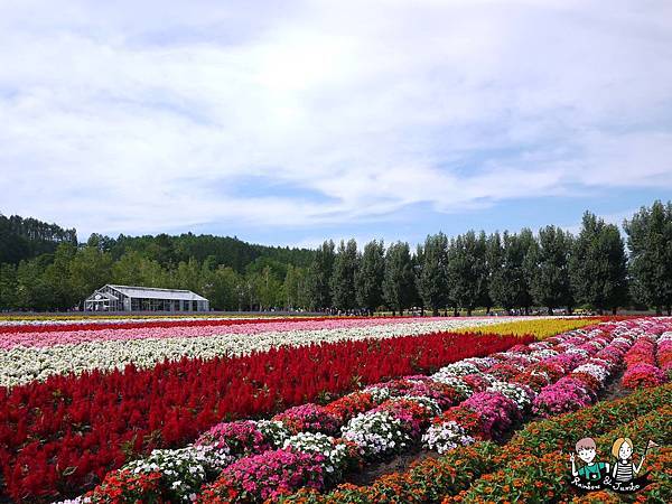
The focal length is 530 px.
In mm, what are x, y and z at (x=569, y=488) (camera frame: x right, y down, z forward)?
(2169, 2200, 4883)

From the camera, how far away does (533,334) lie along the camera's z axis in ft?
65.5

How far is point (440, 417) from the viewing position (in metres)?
7.80

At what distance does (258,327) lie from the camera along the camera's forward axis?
867 inches

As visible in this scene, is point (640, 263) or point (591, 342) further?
point (640, 263)

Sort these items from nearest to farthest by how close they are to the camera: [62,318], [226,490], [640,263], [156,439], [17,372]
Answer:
1. [226,490]
2. [156,439]
3. [17,372]
4. [62,318]
5. [640,263]

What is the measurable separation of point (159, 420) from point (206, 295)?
243 feet

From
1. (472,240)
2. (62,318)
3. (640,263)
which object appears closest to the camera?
(62,318)

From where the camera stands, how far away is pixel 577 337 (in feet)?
63.4

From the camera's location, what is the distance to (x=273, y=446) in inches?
260

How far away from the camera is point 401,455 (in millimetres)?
7250

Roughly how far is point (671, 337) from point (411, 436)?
15.9 metres

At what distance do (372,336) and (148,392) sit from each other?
10.8 metres

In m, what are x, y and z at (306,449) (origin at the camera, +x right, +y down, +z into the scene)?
(-0.34, 2.25, 5.97)

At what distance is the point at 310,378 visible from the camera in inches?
384

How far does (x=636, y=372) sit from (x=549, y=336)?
28.5 ft

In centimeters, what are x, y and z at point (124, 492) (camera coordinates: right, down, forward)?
(-195, 222, 486)

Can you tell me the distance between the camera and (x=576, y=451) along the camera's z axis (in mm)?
5801

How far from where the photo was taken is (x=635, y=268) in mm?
41531

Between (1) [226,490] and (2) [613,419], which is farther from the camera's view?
(2) [613,419]

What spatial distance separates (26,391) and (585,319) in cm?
2872

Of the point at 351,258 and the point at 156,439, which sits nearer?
the point at 156,439

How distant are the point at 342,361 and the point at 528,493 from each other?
7670 millimetres
